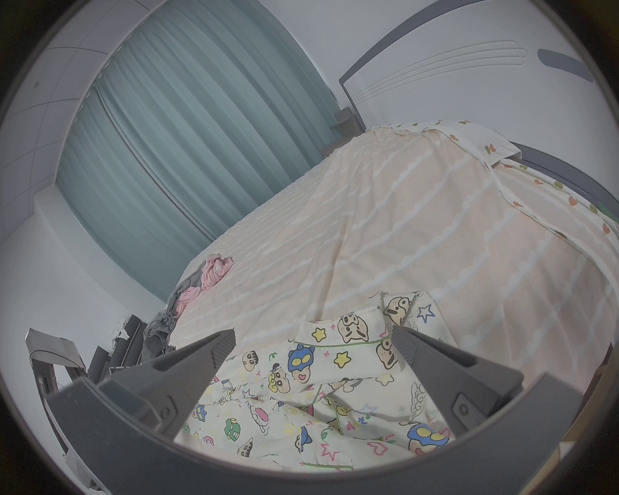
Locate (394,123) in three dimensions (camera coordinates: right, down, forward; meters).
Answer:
(0.364, -0.530, 0.562)

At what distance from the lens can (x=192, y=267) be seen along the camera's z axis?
1.23 metres

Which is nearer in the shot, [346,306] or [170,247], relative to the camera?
[346,306]

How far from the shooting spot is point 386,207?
1.115ft

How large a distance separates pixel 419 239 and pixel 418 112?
658mm

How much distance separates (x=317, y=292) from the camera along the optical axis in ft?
1.05

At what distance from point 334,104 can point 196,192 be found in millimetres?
1485

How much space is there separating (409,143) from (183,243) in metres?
2.09

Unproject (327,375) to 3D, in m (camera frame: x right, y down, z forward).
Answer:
(0.024, 0.166, 0.183)

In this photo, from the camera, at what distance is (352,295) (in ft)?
0.92

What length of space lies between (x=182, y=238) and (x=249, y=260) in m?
1.49

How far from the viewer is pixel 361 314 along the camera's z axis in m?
0.20

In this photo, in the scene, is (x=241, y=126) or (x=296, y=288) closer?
(x=296, y=288)

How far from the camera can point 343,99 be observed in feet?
3.29

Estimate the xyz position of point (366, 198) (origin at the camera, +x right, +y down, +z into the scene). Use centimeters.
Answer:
(14.4, -12.7, 40.1)

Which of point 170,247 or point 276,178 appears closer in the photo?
point 276,178

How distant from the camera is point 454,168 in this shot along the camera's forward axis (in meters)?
0.25

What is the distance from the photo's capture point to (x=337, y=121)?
1.25m

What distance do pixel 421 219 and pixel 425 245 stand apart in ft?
0.19

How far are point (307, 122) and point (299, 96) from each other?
23.2 cm

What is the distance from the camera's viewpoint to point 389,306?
21.0cm

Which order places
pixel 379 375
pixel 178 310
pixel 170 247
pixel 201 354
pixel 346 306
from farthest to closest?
pixel 170 247 → pixel 178 310 → pixel 346 306 → pixel 379 375 → pixel 201 354

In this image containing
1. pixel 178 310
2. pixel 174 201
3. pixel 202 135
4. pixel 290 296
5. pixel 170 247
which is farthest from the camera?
pixel 170 247
